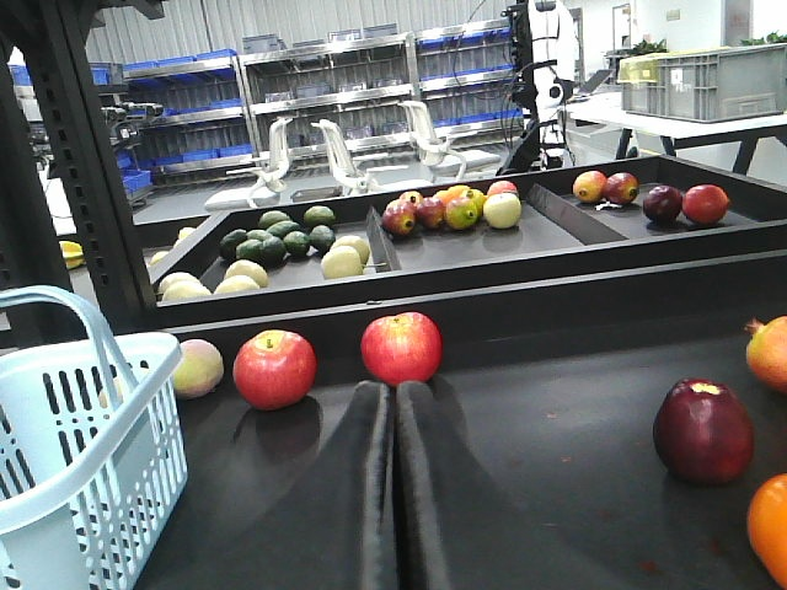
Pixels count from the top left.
- To line the hand up with the basket seen at 129,472, how far left or right, and how far up or down, in m?
- Left by 0.203 m, down by 0.246 m.
- How far ahead, along the approach direction, is the basket seen at 129,472 from the gripper fingers, in m?
- 0.296 m.
